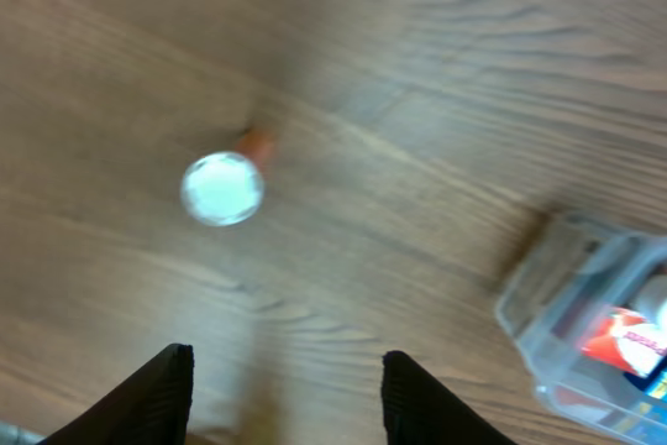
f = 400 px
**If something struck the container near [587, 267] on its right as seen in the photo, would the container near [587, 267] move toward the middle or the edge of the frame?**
the middle

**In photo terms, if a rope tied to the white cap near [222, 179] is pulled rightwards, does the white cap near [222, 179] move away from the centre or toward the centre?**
toward the centre

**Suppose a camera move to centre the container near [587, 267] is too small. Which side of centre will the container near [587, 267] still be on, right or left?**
right

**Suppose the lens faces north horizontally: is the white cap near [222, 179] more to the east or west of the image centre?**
west

